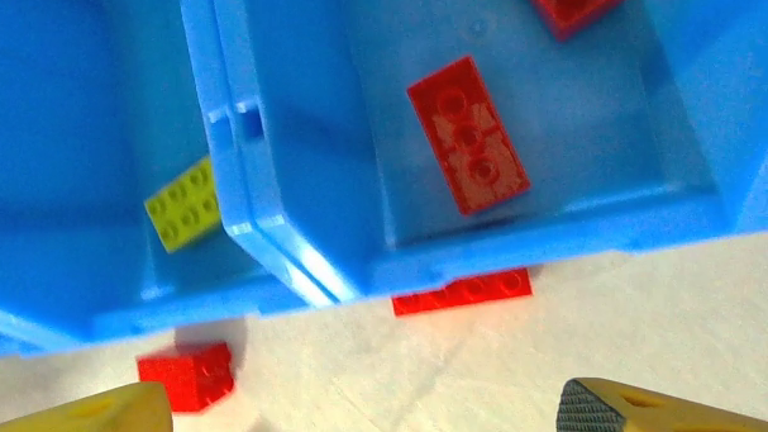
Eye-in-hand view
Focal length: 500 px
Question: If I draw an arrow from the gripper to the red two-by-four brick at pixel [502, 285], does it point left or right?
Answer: right

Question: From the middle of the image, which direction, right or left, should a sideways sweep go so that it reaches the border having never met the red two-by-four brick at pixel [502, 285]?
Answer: left

